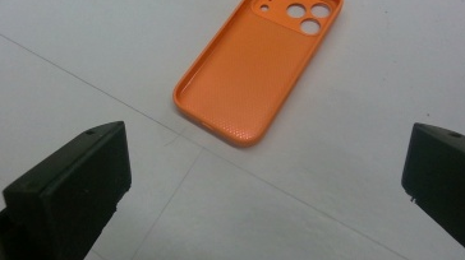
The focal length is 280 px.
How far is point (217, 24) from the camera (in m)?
0.244
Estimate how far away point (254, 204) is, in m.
0.180
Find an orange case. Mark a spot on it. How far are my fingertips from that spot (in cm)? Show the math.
Where the fingertips would meet: at (261, 133), depth ≈ 11.2 cm
Orange case: at (235, 86), depth ≈ 21.5 cm
Forward = object depth - fingertip depth = 21.5 - 11.2 = 10.3 cm
Right of the fingertips ≈ -1.2 cm
Down from the fingertips ≈ -3.1 cm
Distance = √(forward² + right² + down²) = √(10.3² + (-1.2)² + (-3.1)²) = 10.8 cm
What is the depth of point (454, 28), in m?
0.221
